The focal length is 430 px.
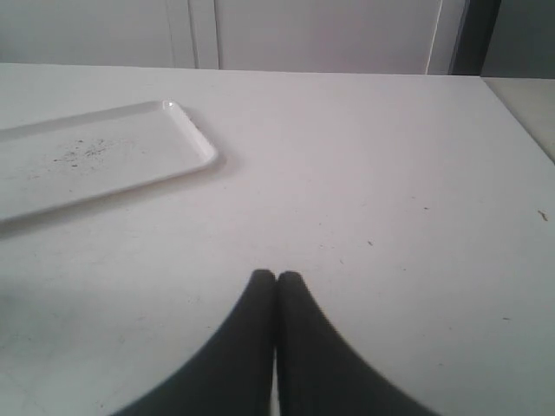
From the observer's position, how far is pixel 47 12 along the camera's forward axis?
110.0 cm

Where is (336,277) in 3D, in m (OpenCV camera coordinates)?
(0.048, 0.070, 0.338)

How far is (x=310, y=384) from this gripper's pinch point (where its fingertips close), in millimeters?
54

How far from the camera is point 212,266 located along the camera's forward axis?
0.349m

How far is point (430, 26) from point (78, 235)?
0.960 meters

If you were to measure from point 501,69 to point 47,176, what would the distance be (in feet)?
3.198

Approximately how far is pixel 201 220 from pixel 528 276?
0.906 ft

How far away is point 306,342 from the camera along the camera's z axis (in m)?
0.081

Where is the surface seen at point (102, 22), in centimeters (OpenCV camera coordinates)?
(-44.4, -43.1, 110.7)

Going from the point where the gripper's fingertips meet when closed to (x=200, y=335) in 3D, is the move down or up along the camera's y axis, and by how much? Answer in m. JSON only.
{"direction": "down", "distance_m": 0.069}

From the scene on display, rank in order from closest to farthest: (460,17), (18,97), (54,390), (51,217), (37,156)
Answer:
(54,390)
(51,217)
(37,156)
(18,97)
(460,17)

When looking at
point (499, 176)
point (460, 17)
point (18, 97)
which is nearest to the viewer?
point (499, 176)

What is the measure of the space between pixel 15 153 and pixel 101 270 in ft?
0.792

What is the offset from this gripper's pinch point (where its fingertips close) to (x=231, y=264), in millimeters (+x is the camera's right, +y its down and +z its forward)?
(-36, 29, 230)

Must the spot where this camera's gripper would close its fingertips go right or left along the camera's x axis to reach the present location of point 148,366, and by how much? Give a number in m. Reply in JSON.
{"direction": "left", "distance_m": 0.082}

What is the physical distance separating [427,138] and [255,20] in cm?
70.2

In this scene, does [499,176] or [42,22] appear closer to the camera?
[499,176]

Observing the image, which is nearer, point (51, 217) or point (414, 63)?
point (51, 217)

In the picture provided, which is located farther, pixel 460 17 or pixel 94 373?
pixel 460 17

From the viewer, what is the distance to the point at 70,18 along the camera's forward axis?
1.106 m

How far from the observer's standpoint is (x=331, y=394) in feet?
0.210

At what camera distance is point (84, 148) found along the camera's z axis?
50.3 centimetres

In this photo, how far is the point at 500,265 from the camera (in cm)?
34.9

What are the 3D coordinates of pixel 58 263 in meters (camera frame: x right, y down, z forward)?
(-0.178, 0.061, 0.353)

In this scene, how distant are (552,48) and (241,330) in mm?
1089

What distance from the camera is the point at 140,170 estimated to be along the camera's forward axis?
0.464 meters

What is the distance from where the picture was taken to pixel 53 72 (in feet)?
2.339
